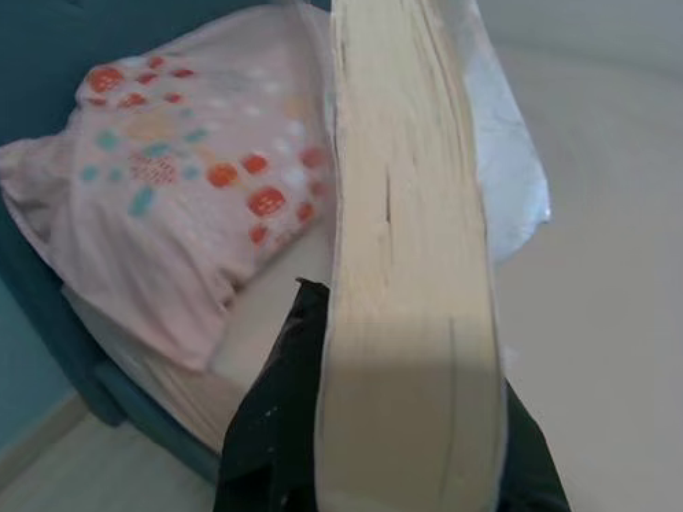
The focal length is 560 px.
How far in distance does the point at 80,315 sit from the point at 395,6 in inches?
29.30

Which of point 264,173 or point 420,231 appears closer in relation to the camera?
point 420,231

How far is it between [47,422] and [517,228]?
1055mm

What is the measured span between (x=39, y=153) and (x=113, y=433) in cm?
57.9

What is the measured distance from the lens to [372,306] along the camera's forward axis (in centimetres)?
6.8

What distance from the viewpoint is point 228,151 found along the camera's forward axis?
64.9cm

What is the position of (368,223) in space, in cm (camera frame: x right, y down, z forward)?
(0.3, -0.4, 7.5)

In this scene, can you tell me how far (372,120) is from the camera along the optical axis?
8.5 cm

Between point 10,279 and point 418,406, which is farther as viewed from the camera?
point 10,279

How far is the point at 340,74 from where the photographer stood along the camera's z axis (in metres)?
0.090

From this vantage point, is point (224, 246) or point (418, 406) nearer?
point (418, 406)

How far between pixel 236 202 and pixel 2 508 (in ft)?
2.396

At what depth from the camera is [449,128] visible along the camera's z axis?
8.6 cm

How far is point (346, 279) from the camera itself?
0.231 feet

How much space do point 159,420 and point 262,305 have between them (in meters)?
0.313

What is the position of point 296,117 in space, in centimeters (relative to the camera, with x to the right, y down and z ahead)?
(-5.6, -17.4, 70.2)

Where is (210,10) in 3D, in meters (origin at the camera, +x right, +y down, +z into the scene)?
(-0.206, -0.387, 0.863)

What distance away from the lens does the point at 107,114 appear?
678 millimetres

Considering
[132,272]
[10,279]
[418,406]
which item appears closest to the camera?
[418,406]

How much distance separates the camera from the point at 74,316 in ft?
2.691

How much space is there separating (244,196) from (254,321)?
5.56 inches

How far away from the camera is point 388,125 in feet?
0.279

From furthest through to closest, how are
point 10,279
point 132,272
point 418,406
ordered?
1. point 10,279
2. point 132,272
3. point 418,406
